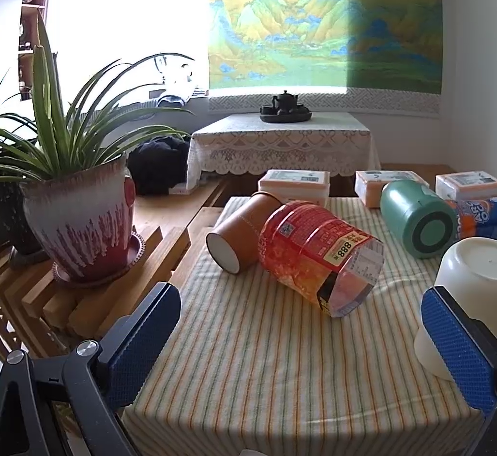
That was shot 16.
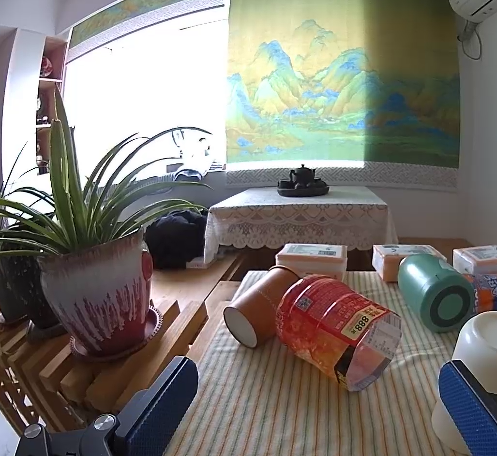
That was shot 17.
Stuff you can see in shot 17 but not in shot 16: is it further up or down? Up
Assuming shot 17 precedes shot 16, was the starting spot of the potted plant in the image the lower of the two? Yes
